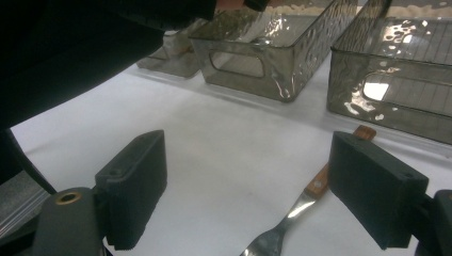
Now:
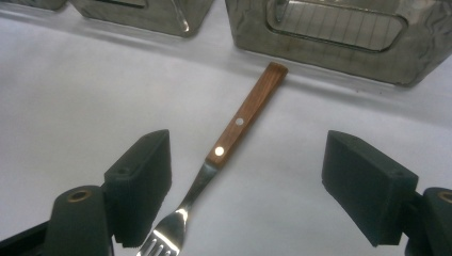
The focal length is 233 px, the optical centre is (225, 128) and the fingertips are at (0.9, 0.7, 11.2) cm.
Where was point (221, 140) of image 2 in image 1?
[318, 177]
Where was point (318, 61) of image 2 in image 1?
[404, 127]
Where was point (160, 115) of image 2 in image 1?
[262, 154]
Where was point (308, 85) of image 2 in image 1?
[396, 147]
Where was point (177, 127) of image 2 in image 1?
[276, 165]
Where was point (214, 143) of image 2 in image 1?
[310, 180]
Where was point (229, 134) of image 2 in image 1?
[326, 173]
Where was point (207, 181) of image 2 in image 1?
[304, 209]
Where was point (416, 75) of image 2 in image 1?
out of view
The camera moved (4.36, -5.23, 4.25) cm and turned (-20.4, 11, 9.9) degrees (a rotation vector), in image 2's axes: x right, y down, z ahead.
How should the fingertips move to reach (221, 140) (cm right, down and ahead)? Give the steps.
Same point in image 1: (318, 177)
Lens distortion: small
With the camera's turn undone = (318, 177) rotated by (20.4, -11, -9.9) degrees = (269, 81)
Shift in y = 81 - 140 = -59 px
Pixels from centre = 81 - 128 = -47 px
Depth = (focal length × move down - pixels from centre × move ahead) / shift = (233 × (-5.23) - (-47) × 4.25) / (-59) = (-1218.59 - (-199.75)) / (-59) = -1018.84 / (-59) = 17.3 cm
Right of the camera = (x - centre x) × depth / focal length = (221 - 225) × 17.3 / 233 = -0.3 cm
Down from the camera = (y - centre y) × depth / focal length = (140 - 128) × 17.3 / 233 = 0.9 cm
From the fingertips = (right, down, depth) - fingertips = (-0.3, 0.9, 17.3) - (0.9, 0.7, 11.2) = (-1.2, 0.2, 6.1) cm
If I closed now, would that point be between the fingertips? no
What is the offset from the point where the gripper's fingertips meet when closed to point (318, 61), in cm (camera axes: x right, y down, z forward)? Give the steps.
Same point in image 1: (404, 127)
Lens distortion: small
With the camera's turn undone = (404, 127) rotated by (20.4, -11, -9.9) degrees = (343, 19)
Shift in y = 19 - 61 = -42 px
Pixels from centre = 19 - 128 = -109 px
Depth = (focal length × move down - pixels from centre × move ahead) / shift = (233 × (-5.23) - (-109) × 4.25) / (-42) = (-1218.59 - (-463.25)) / (-42) = -755.34 / (-42) = 18.0 cm
Right of the camera = (x - centre x) × depth / focal length = (318 - 225) × 18.0 / 233 = 7.2 cm
Down from the camera = (y - centre y) × depth / focal length = (61 - 128) × 18.0 / 233 = -5.2 cm
From the fingertips = (right, down, depth) - fingertips = (7.2, -5.2, 18.0) - (0.9, 0.7, 11.2) = (6.3, -5.9, 6.8) cm
If I closed now, would that point be between the fingertips? no
